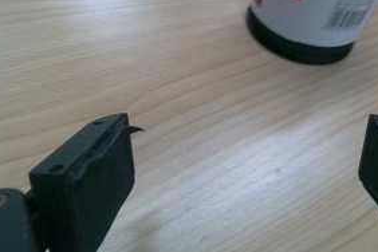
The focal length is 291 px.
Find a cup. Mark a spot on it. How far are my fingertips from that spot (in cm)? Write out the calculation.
Where the fingertips would meet: pixel (255, 150), depth ≈ 11.2 cm
Cup: pixel (317, 14), depth ≈ 17.1 cm
Forward = object depth - fingertip depth = 17.1 - 11.2 = 5.9 cm
Right of the fingertips ≈ 4.2 cm
Down from the fingertips ≈ -7.7 cm
Total distance = √(forward² + right² + down²) = √(5.9² + 4.2² + (-7.7)²) = 10.6 cm
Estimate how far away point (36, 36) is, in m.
0.177
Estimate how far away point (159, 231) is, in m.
0.124
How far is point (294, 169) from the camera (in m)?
0.150
